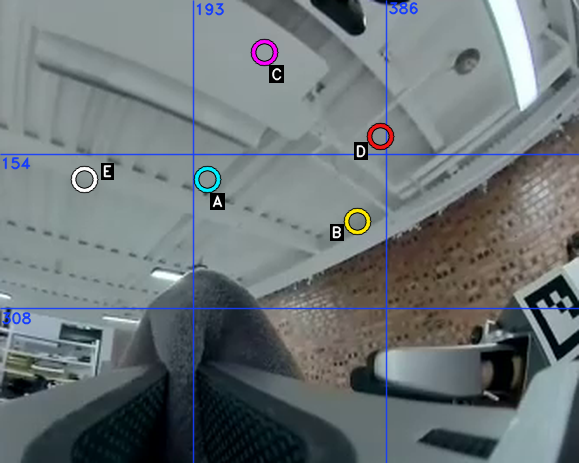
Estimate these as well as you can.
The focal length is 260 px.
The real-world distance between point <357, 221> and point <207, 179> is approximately 7 feet.
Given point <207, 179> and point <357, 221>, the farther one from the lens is point <357, 221>.
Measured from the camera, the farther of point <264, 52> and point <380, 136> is point <380, 136>.
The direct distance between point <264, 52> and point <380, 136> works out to 5 feet.
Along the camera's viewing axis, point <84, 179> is 6 feet out.
